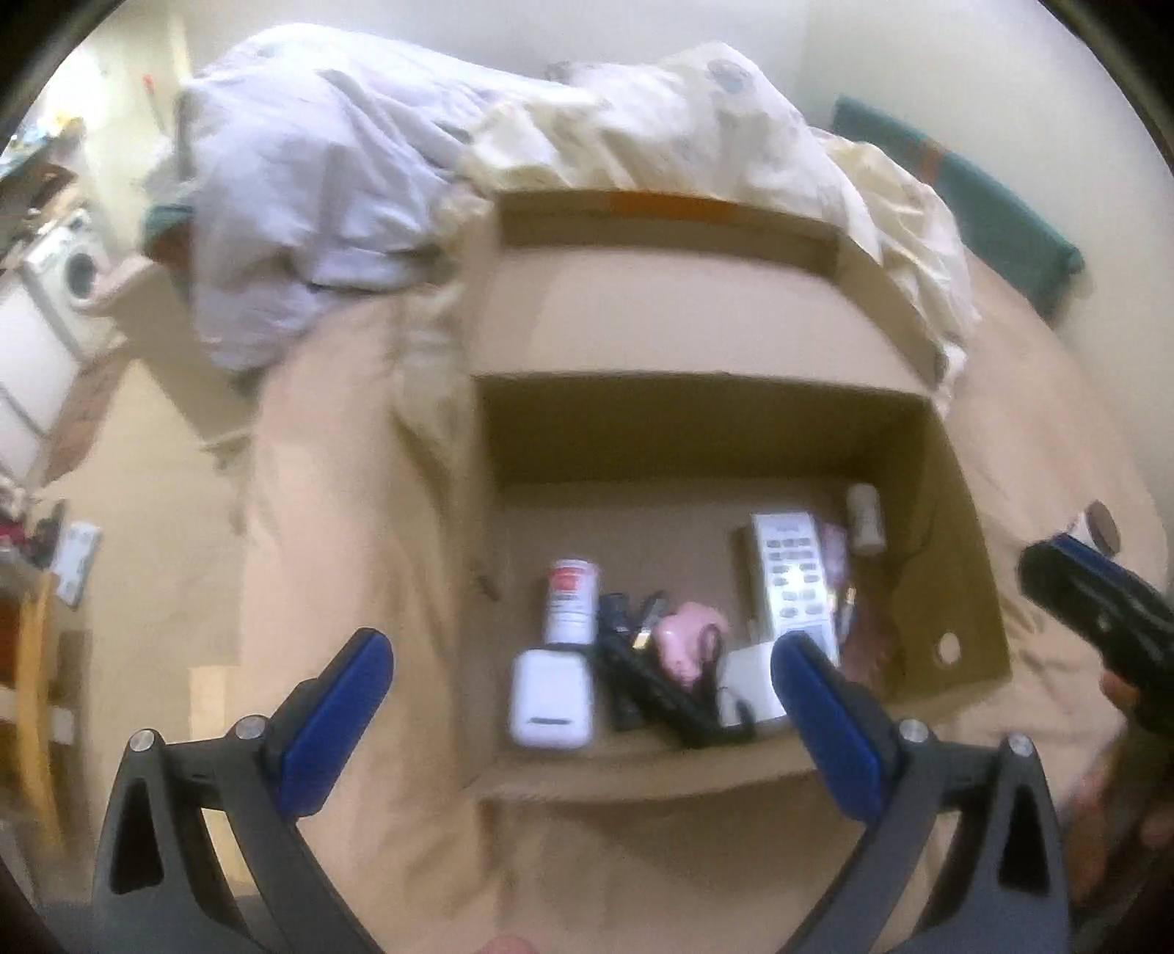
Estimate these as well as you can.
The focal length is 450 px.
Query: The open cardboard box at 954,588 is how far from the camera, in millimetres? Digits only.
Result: 207
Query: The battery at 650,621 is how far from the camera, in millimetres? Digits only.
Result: 255
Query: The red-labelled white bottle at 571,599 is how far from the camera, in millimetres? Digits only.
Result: 247
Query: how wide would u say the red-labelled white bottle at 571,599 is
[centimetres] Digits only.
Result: 2.8
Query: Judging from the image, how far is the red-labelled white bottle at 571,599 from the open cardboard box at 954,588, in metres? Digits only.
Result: 0.242
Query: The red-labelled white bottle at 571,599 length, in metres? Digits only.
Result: 0.049
